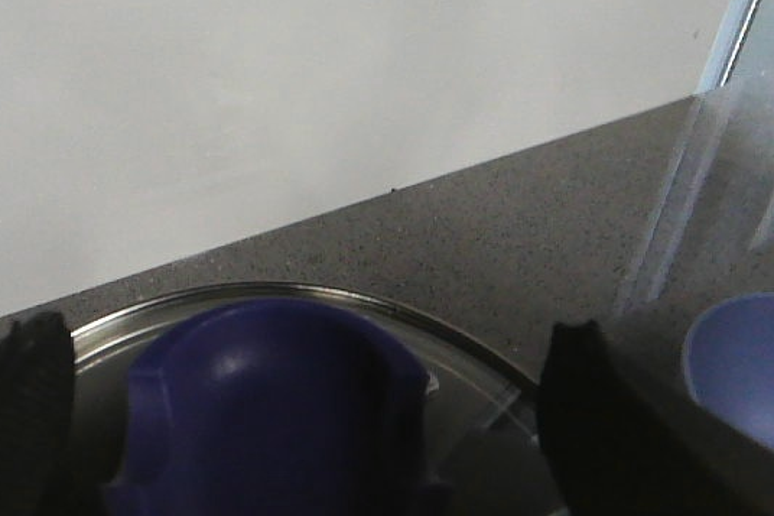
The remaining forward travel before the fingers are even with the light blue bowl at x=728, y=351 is 180 mm.
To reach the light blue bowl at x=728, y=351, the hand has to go right.
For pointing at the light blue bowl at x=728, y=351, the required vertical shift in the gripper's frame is down.
